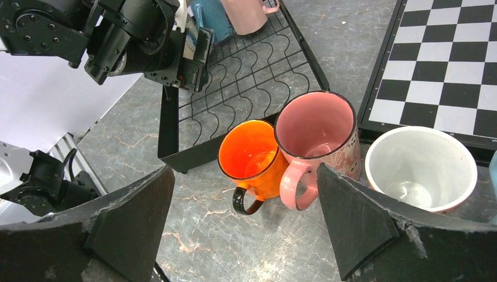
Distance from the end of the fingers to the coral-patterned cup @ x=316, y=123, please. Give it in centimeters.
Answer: It measures 19.6 centimeters.
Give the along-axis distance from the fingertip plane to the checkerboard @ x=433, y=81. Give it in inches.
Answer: 7.1 inches along the approach axis.
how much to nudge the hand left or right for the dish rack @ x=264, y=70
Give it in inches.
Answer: Around 1.5 inches to the right.
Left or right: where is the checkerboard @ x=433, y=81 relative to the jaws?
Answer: Looks like right.
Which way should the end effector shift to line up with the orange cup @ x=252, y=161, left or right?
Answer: Should be right.
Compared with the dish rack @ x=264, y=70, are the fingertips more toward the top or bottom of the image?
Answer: The fingertips are nearer the bottom of the image than the dish rack @ x=264, y=70.
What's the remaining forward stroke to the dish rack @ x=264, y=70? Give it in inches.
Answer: It's 14.1 inches.
